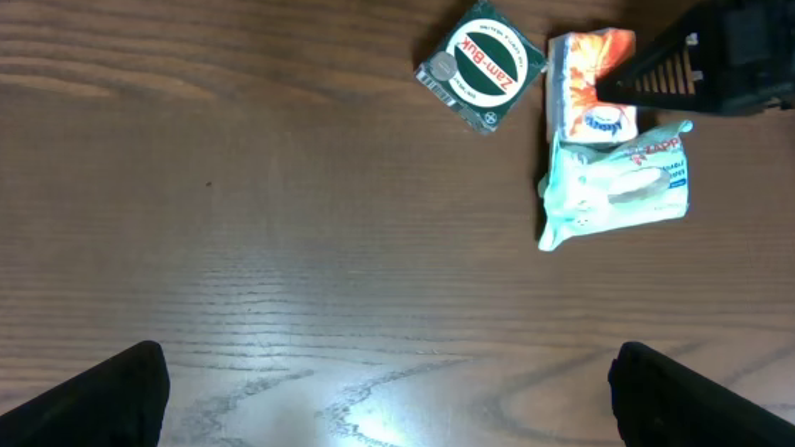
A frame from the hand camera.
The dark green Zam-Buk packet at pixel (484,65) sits 12in from the camera.
